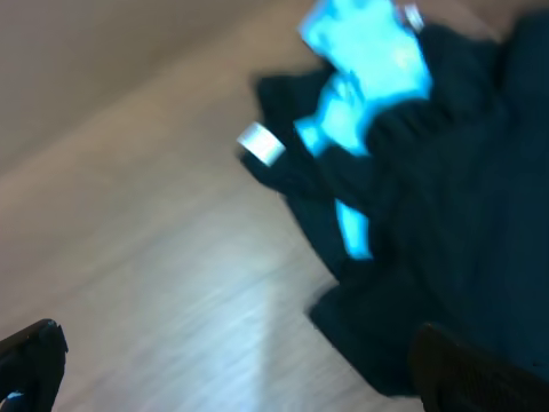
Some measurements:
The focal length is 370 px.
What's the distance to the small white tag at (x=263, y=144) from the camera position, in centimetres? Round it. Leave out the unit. 34
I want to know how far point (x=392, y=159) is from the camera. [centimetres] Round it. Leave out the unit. 31
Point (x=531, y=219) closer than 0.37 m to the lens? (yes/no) Yes
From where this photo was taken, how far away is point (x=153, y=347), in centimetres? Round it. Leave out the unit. 32
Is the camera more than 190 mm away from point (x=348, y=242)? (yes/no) Yes
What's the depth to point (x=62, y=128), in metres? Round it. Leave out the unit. 0.39
